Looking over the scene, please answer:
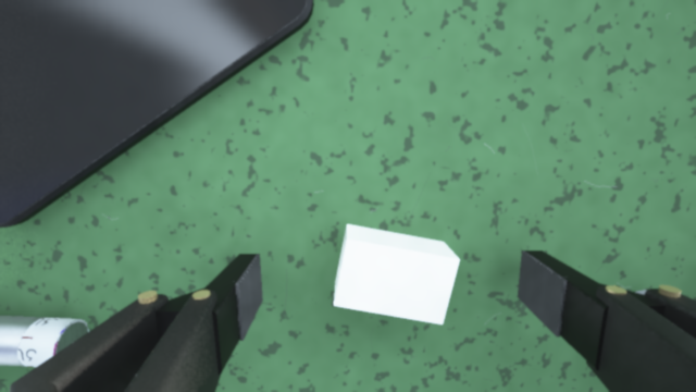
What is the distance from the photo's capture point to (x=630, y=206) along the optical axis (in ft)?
0.46

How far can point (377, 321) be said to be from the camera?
0.15 meters

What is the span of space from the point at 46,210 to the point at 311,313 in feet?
0.38

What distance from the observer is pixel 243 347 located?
151 mm

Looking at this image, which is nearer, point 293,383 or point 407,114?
point 407,114

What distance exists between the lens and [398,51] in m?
0.13

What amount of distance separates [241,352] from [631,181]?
179mm

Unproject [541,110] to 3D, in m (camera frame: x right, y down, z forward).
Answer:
(0.075, -0.033, 0.133)

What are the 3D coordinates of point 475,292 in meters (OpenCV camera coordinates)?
(0.055, 0.041, 0.147)

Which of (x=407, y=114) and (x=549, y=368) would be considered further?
(x=549, y=368)

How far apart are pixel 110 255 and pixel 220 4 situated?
4.29 inches

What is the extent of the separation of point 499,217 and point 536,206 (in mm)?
16

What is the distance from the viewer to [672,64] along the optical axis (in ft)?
0.43

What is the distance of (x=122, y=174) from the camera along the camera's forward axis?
13.6 centimetres

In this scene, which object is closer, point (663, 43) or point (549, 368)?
point (663, 43)

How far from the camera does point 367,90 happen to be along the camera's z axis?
13.1 centimetres

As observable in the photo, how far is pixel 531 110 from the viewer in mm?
133
